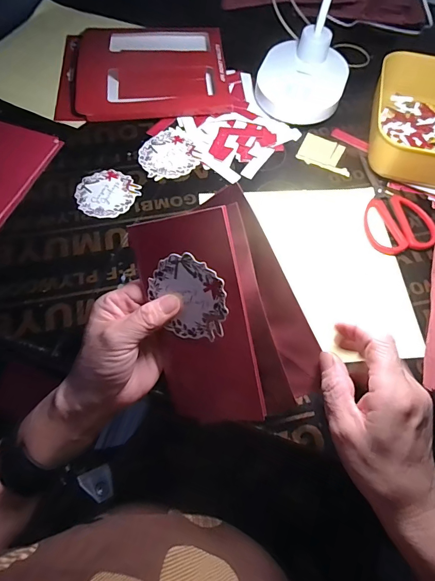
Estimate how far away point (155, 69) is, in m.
0.525
